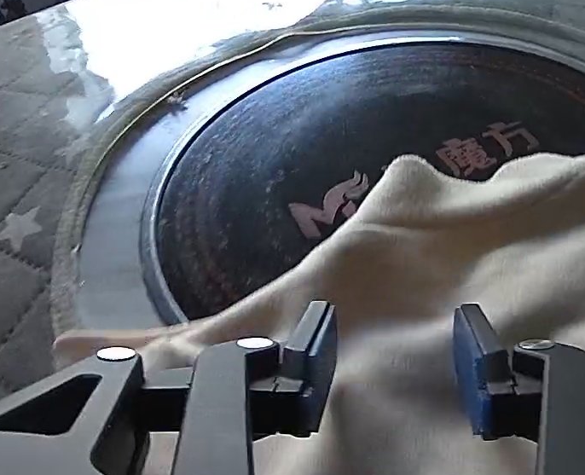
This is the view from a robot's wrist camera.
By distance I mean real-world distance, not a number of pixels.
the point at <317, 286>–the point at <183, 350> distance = 45mm.
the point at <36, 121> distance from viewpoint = 343mm.
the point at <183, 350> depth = 189mm.
